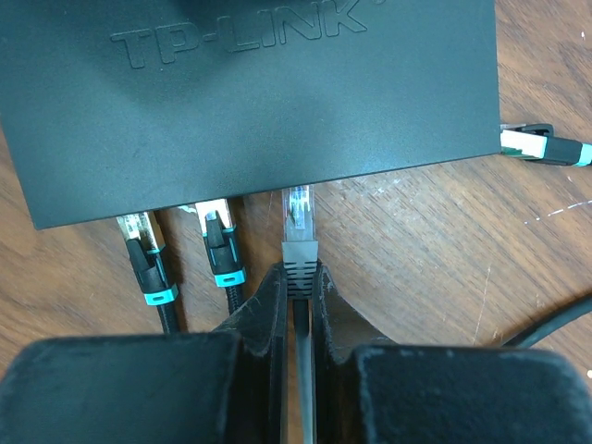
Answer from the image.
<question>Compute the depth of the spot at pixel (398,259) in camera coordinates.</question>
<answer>The range from the camera to the spot at pixel (398,259) is 15.3 centimetres.</answer>
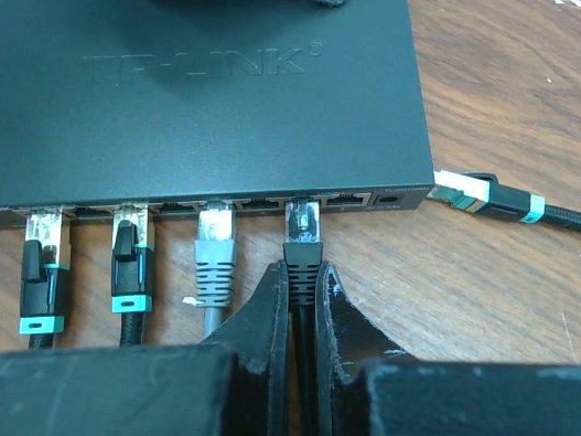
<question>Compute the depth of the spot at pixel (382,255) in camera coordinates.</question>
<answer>The range from the camera to the spot at pixel (382,255) is 15.5 centimetres.</answer>
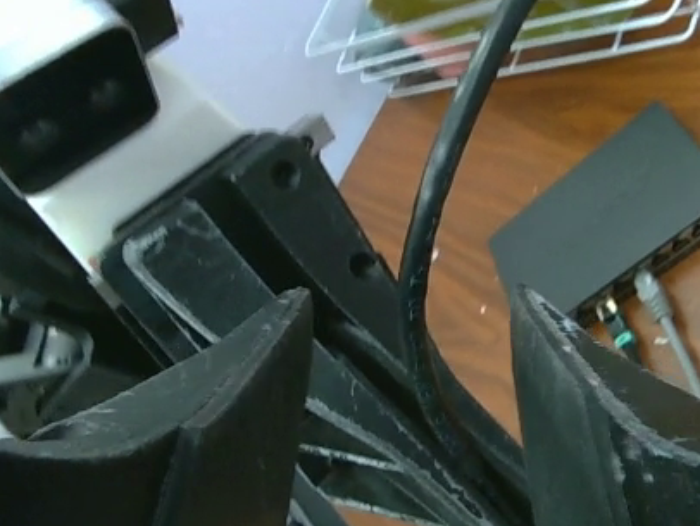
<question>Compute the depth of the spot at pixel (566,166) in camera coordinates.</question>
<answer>The range from the camera to the spot at pixel (566,166) is 50.3 centimetres.</answer>
